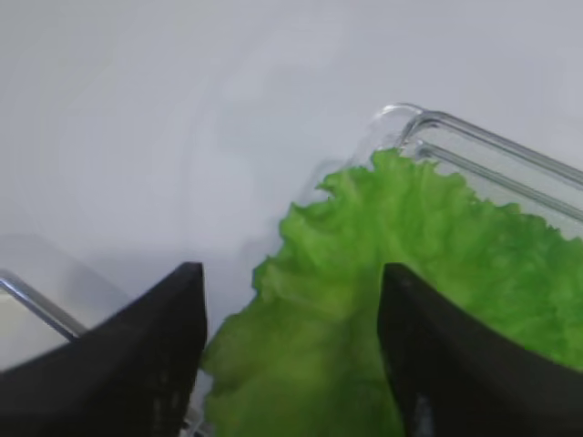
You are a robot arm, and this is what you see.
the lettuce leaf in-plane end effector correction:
Right 0.1 centimeters, down 1.4 centimeters
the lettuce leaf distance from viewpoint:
11.7 centimeters
